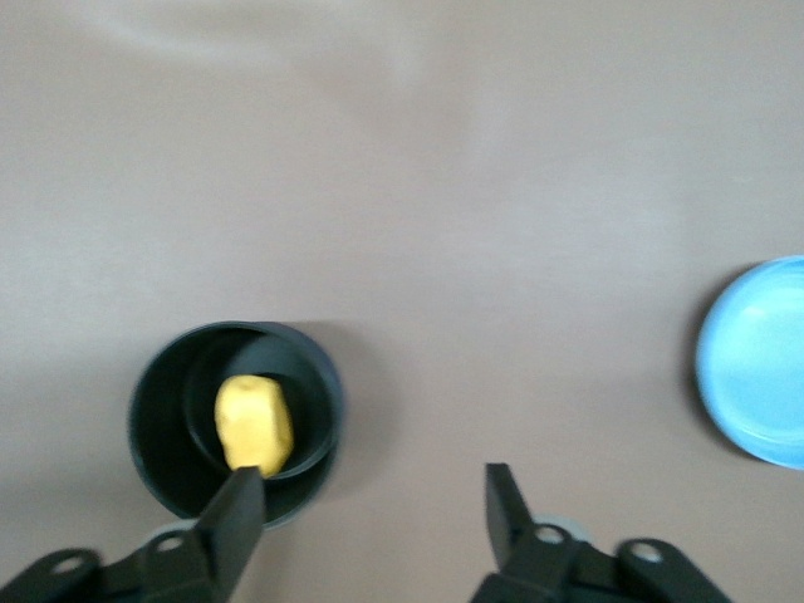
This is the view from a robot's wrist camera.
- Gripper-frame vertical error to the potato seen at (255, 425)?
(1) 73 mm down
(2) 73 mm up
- 1
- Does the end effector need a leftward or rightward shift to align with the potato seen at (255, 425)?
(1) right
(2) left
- 2
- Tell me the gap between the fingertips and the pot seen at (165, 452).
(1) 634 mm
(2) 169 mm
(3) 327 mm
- 3
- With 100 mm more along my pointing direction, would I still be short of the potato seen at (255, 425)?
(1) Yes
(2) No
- 1
